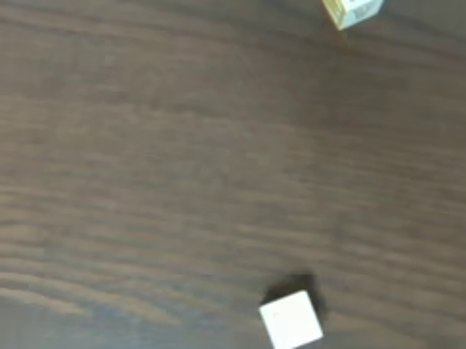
Would you say the white block located at (x=289, y=315) is wider than 8 cm?
(A) Yes
(B) No
Answer: (B)
